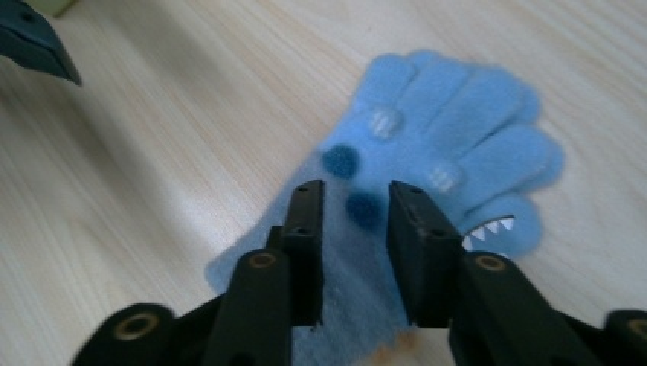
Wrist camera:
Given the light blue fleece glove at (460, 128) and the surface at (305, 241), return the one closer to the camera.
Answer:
surface at (305, 241)
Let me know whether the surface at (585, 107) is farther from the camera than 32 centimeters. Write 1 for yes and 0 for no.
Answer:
0
